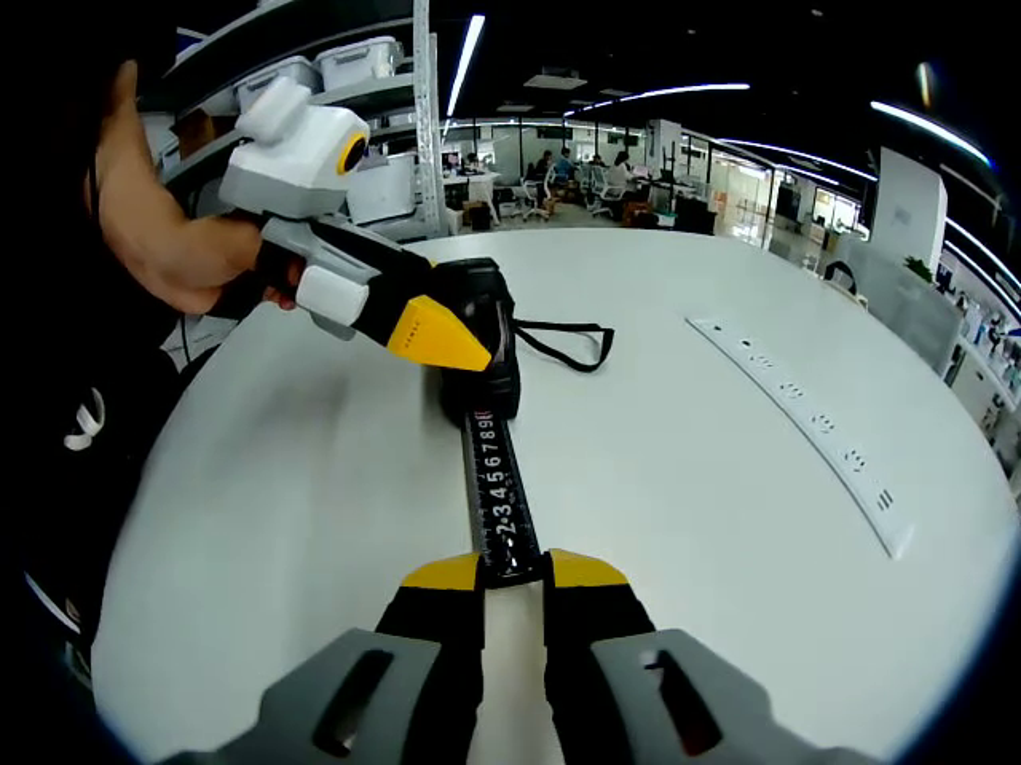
- Suppose someone stood far beyond both objects, looking straight back toward the camera. Which would be farther from them, the white power strip or the tape measure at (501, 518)?
= the tape measure
- If the image were rotated by four quarter turns, would the white power strip sit on the left or right?
= right
- Is it correct to say that the tape measure sits nearer to the camera than the white power strip?
= yes
- If the camera pans steadily, which direction, right or left, makes the white power strip drop out of view soonest?
= left
